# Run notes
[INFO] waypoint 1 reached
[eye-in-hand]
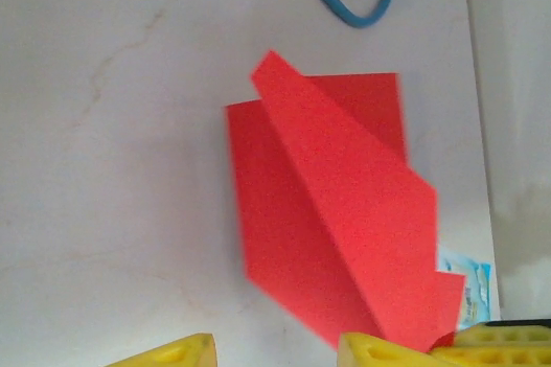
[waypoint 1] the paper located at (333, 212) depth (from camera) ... 19.3 centimeters
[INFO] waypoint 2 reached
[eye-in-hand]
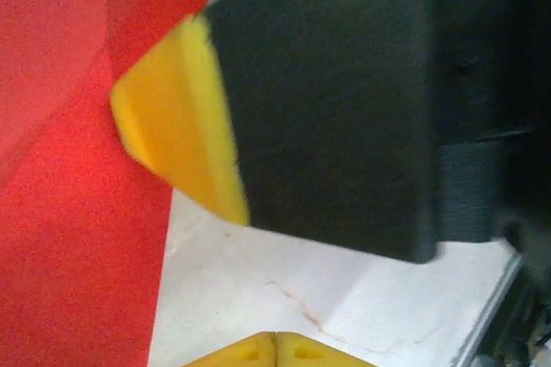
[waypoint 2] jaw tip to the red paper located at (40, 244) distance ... 5.7 centimeters
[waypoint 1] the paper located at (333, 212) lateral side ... right
